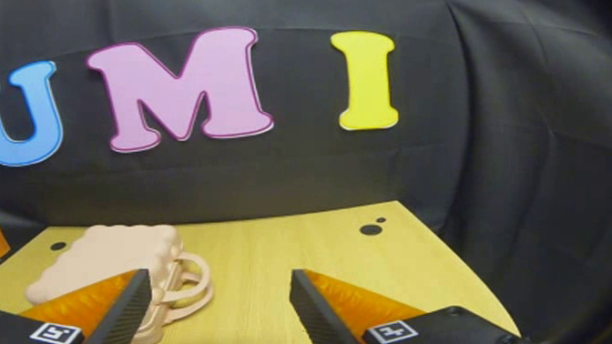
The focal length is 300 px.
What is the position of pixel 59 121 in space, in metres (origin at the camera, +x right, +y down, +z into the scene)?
(-0.545, -0.137, 0.468)

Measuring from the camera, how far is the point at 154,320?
34.2 cm

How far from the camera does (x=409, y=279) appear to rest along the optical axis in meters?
0.516

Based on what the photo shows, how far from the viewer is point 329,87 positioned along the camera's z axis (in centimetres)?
62.8

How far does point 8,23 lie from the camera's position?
1.058ft

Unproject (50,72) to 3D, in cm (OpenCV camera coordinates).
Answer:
(-54.7, -26.8, 41.9)

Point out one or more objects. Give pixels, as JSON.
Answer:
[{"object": "suitcase", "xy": [112, 256]}]

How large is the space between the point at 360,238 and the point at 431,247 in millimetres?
176

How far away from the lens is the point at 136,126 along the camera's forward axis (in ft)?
1.762

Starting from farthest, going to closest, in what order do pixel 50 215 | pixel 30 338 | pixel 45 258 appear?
pixel 50 215
pixel 45 258
pixel 30 338

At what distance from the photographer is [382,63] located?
641mm

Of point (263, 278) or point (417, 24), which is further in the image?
point (417, 24)

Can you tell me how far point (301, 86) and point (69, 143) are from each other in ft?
1.843

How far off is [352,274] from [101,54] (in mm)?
743

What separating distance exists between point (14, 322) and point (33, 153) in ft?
2.277

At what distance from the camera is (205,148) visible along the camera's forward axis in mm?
603

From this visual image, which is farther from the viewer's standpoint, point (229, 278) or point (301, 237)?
point (301, 237)

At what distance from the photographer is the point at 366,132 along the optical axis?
27.35 inches
